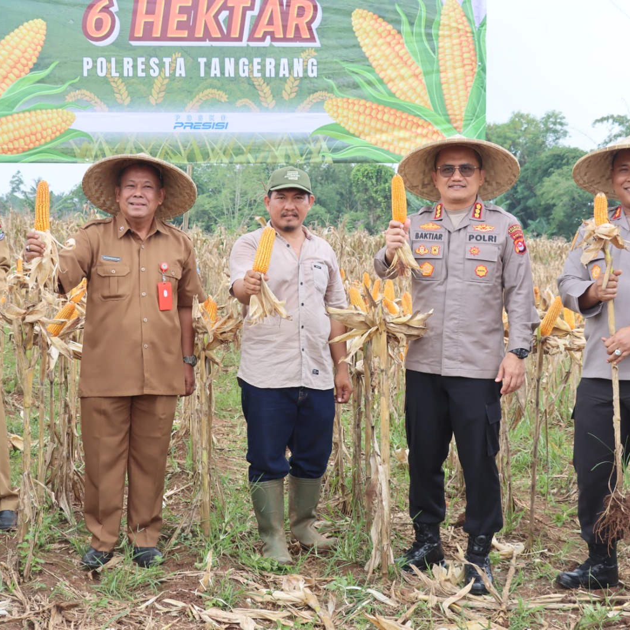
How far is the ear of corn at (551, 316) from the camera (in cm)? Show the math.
Endpoints: (560, 297), (541, 336)
Physical size ≈ 23.6 cm
Size in the image = √((560 − 541)² + (336 − 297)²) = 43 px
Focal length ≈ 700 px
Distance from the camera = focal length × physical size / size in the image = 700 × 23.6 / 43 = 384.2 cm
